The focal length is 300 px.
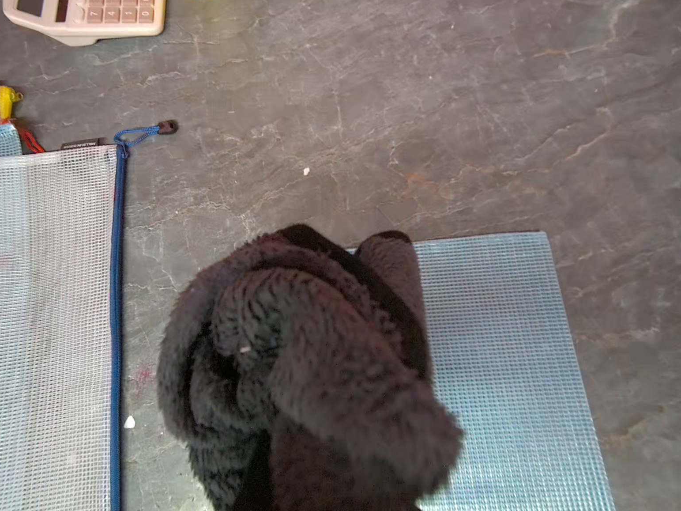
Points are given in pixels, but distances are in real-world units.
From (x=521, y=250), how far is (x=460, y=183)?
7.2 cm

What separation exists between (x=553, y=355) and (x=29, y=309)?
43.8 cm

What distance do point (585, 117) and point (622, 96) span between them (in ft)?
0.135

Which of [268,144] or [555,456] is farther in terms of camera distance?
[268,144]

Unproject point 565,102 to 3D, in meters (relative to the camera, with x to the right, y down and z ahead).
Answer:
(0.207, -0.133, 0.294)

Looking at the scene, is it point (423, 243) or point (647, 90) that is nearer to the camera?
point (423, 243)

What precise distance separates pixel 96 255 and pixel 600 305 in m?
0.426

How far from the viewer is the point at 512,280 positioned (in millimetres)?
255

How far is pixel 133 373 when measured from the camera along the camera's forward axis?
0.230m

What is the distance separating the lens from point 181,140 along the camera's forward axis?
0.923 ft

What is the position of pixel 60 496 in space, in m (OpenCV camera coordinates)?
(-0.213, 0.170, 0.208)

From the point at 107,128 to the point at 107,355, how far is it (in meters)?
0.211

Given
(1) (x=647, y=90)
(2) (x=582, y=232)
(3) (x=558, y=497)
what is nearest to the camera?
(3) (x=558, y=497)

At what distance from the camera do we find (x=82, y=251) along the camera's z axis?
25.2cm

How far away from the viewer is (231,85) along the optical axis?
29.6 cm

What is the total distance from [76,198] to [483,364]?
15.24 inches

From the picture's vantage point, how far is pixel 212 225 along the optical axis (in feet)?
0.858

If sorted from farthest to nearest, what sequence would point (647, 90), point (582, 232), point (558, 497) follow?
point (647, 90) → point (582, 232) → point (558, 497)

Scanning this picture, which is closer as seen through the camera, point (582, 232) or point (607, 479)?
point (607, 479)

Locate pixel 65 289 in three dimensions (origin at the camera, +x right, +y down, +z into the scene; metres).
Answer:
(-0.247, 0.028, 0.244)

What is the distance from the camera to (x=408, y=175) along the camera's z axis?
276 millimetres

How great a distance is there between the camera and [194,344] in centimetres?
7.9

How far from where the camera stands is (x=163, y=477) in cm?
21.5
